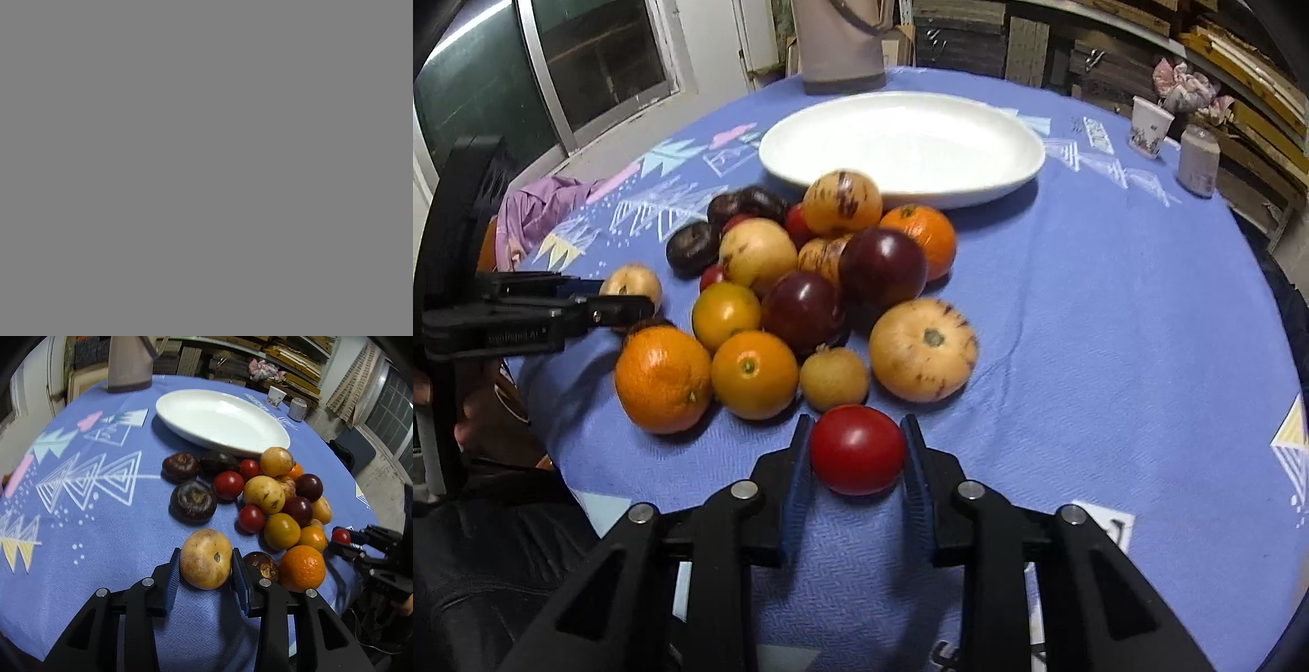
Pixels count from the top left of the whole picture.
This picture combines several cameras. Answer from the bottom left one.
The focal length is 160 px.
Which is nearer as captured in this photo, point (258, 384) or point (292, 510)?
point (292, 510)

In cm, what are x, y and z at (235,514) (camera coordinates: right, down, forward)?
(3.0, 0.2, 16.8)

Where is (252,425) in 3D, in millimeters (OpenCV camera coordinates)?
(100, -190, 301)

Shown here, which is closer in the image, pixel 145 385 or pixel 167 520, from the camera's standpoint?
pixel 167 520

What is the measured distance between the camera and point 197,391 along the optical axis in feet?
0.961

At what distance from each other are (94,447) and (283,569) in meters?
0.283

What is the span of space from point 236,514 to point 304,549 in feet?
0.264

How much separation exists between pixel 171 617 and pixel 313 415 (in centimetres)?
209.3

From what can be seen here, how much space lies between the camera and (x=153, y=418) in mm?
251

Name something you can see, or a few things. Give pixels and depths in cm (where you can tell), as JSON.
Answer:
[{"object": "tall beige jug", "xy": [129, 364]}, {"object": "tan round fruit", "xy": [206, 558], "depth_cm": 9.8}, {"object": "empty white oval plate", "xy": [219, 419], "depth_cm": 28.0}]

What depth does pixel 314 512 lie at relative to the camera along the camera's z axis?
17.6 centimetres

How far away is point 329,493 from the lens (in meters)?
0.249

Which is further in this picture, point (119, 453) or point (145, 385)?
point (145, 385)

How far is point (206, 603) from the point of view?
0.111 meters

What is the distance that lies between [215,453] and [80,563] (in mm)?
176

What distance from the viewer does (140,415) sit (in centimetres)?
25.1

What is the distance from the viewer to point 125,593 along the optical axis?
0.070m

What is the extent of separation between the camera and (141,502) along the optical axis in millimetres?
151
